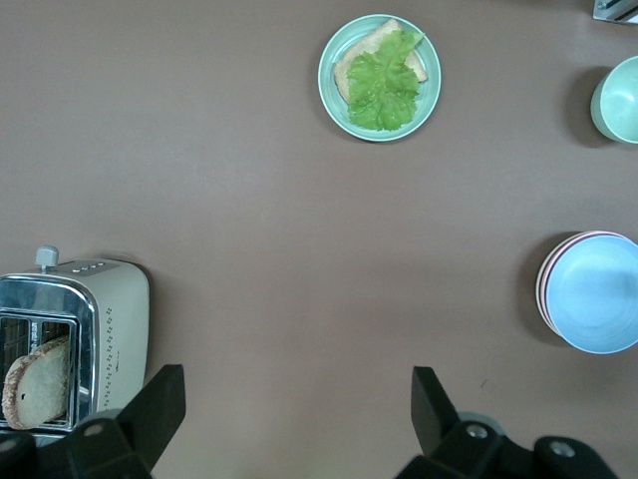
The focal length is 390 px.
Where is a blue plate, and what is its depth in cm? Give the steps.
Pixel: (592, 283)
Endpoints: (592, 237), (592, 352)
Size in the image = 352 - 237 = 115 px
Actual size ≈ 20.1 cm
Depth = focal length × actual size / size in the image = 390 × 20.1 / 115 = 68.2 cm
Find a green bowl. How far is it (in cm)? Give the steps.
Pixel: (614, 100)
Endpoints: (614, 68), (614, 140)
Size in the image = 140 - 68 = 72 px
Actual size ≈ 11.0 cm
Depth = focal length × actual size / size in the image = 390 × 11.0 / 72 = 59.6 cm
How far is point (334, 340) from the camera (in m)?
0.680
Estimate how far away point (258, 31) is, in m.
0.630
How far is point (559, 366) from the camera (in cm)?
69.6
